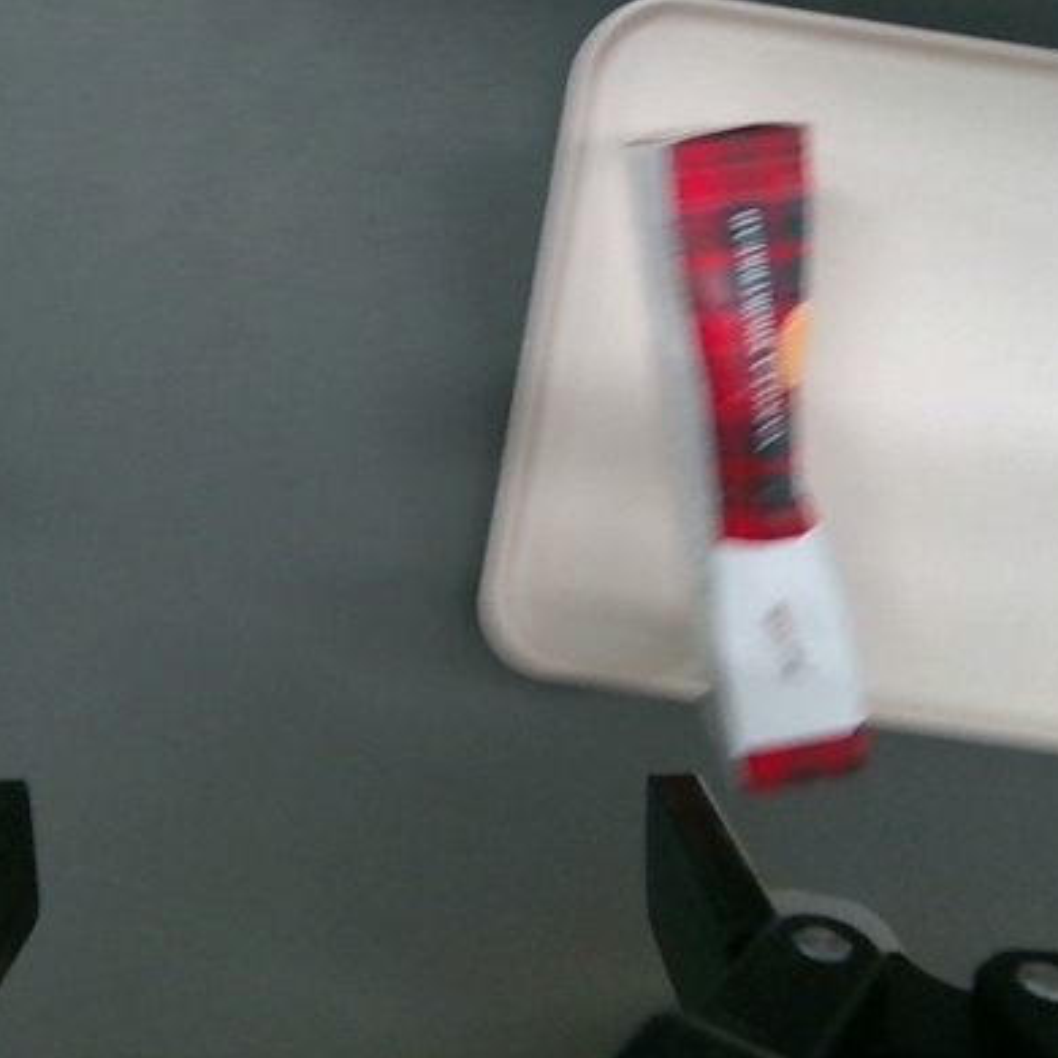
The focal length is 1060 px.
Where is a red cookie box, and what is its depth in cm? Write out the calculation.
Pixel: (752, 446)
Opposite edges: (716, 133), (781, 783)
Size in pixels = √((781 − 716)² + (783 − 133)²) = 653 px
Physical size ≈ 21.5 cm
Distance = focal length × physical size / size in pixels = 1060 × 21.5 / 653 = 34.9 cm
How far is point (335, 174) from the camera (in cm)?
39.4
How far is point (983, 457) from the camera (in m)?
0.41
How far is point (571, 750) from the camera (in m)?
0.45
